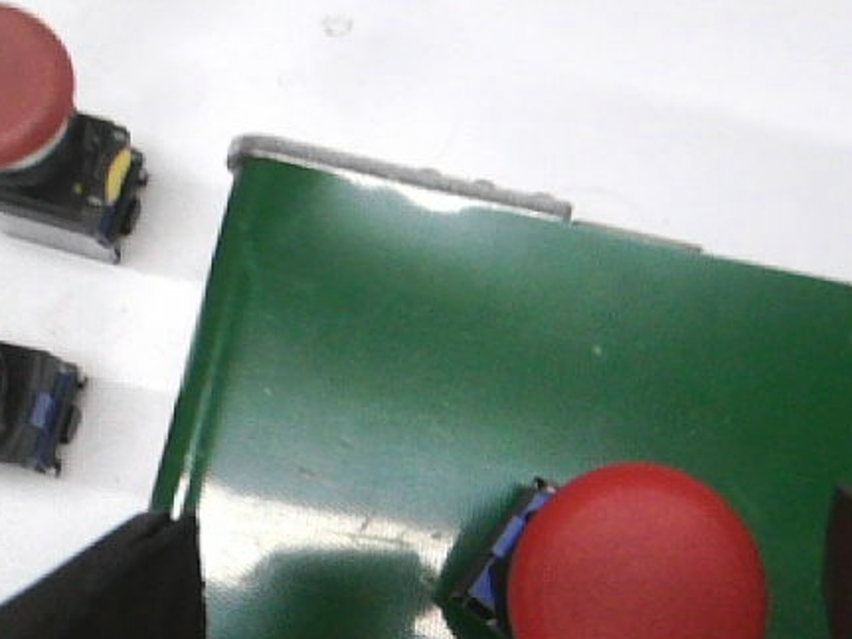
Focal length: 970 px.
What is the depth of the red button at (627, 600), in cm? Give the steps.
Real size: about 3.9 cm
Edge pixels: (509, 600), (766, 600)
Size in the image = 766 - 509 = 257 px
Depth = focal length * real size / size in the image = 970 * 3.9 / 257 = 14.7 cm
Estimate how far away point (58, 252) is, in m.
0.276
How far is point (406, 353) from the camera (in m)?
0.216
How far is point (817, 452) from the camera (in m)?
0.224
